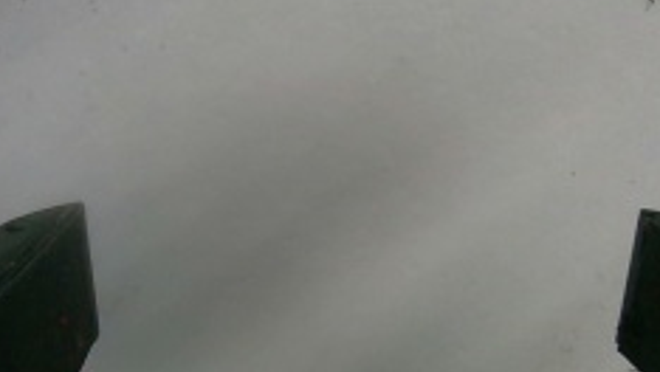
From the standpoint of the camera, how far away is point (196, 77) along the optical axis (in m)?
0.118

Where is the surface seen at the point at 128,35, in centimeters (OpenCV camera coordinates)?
(-3.8, -2.8, 11.3)

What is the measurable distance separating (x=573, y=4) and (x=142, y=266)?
0.106 metres

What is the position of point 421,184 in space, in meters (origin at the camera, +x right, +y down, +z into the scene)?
(0.020, 0.000, 0.136)

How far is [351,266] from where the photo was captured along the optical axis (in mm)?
138

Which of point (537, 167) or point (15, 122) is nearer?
point (15, 122)

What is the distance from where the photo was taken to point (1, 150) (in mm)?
114

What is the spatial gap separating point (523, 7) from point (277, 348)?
0.091 m

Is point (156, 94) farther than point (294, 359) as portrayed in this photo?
No

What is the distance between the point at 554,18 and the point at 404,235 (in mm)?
56

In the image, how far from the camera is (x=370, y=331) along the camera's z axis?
144 millimetres

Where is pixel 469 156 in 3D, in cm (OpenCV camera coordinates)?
(3.0, -0.6, 13.7)

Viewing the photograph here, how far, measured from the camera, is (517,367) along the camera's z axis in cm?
15.7

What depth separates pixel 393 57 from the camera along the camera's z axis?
12.6 cm

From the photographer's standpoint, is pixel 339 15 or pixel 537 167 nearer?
pixel 339 15

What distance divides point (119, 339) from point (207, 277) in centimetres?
2.4

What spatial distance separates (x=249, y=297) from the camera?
135mm

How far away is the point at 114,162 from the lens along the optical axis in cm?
12.0

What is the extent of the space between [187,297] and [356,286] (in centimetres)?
3.8

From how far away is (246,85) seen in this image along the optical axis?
0.121 meters

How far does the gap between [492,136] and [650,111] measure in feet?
0.127
